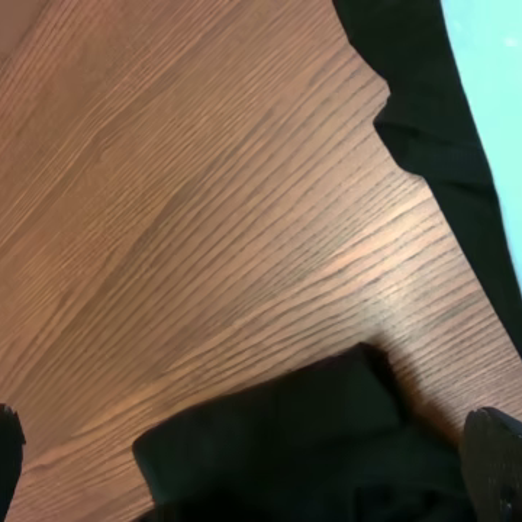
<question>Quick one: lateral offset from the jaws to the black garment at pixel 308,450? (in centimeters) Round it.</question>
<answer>right 5 centimeters</answer>
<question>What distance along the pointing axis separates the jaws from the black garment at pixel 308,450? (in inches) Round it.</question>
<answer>roughly 7 inches</answer>
